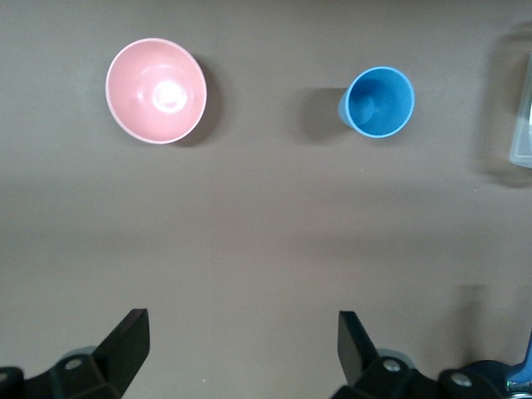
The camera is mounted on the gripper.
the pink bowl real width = 5.4in
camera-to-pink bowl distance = 18.6in
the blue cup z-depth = 18.9in
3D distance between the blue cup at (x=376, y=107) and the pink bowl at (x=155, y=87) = 12.9in
